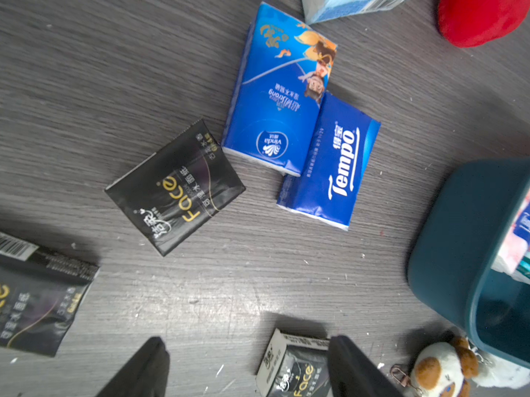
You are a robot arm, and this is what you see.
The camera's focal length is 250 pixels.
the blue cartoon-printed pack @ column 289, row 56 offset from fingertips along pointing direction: 9.4 cm.
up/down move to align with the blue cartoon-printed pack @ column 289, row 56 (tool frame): Up: 9.9 cm.
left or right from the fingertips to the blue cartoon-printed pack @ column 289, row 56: Right.
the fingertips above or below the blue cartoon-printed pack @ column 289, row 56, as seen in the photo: Below.
